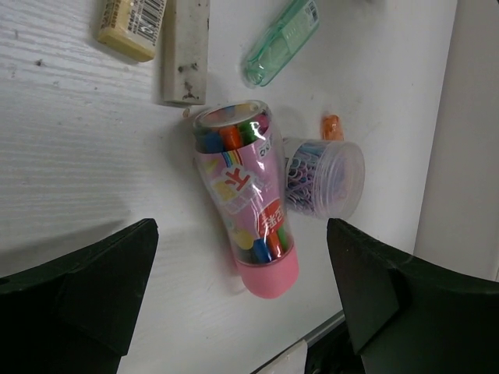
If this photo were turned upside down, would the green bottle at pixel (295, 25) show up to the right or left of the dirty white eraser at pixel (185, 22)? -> Left
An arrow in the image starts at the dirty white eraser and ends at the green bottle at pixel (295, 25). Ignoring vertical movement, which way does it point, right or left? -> Right
